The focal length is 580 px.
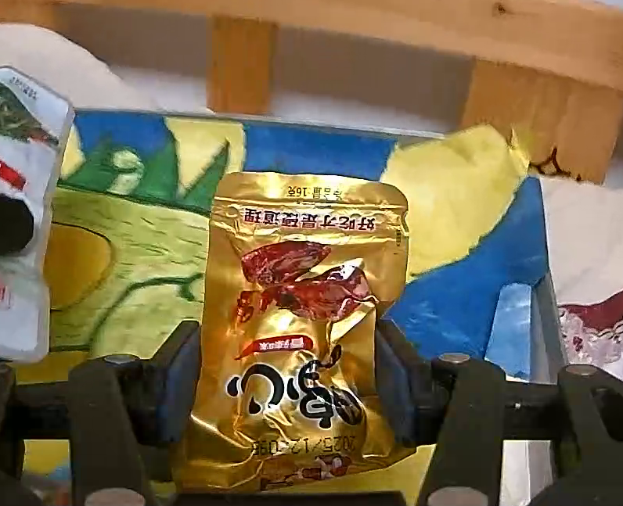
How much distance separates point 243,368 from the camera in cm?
13.6

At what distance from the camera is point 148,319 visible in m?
0.30

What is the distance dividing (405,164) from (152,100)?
0.21 metres

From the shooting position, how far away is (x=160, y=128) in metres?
0.38

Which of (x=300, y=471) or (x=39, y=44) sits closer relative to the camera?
(x=300, y=471)

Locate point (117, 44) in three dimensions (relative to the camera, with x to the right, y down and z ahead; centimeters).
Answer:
(-15.4, -16.4, 42.6)

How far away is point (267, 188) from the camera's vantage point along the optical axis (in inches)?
6.67

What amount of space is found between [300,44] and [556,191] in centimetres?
20.7

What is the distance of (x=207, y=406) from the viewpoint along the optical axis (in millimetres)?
130

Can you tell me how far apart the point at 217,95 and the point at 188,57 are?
0.04 metres

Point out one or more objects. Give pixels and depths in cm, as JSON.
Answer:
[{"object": "dinosaur-painted tray", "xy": [469, 320], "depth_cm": 29.2}, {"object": "gold snack packet", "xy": [301, 328], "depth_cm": 14.3}]

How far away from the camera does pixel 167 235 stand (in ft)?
1.12

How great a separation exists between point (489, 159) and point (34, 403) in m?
0.31

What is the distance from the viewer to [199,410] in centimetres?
12.9

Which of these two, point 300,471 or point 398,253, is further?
point 398,253

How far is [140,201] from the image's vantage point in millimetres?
361

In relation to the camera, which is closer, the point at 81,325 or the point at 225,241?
the point at 225,241

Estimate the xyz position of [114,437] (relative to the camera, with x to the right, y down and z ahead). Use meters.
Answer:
(-0.025, 0.025, 0.071)
